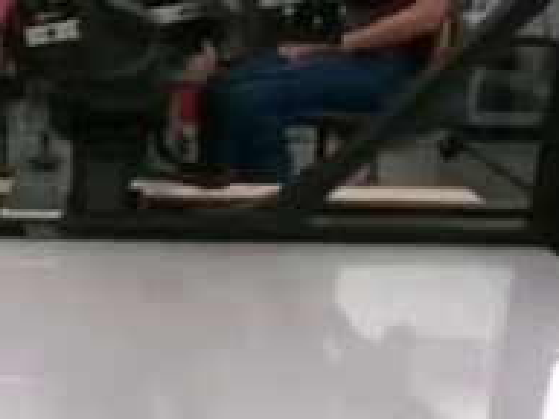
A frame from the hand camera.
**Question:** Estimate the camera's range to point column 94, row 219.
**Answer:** That's 774 millimeters.

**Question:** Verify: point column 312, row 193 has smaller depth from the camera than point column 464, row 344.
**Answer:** no

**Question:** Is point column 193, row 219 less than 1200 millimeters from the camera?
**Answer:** yes

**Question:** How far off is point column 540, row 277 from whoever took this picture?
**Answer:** Approximately 768 millimeters.

